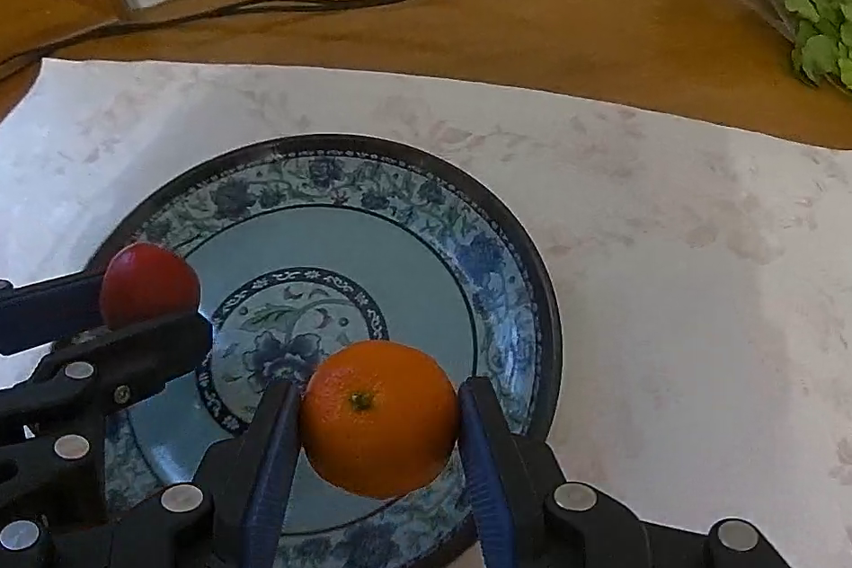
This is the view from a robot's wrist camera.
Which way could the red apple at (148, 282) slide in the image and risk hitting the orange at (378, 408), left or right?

Right

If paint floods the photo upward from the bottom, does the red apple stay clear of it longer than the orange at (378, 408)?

Yes

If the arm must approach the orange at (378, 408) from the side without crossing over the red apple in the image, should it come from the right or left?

Right

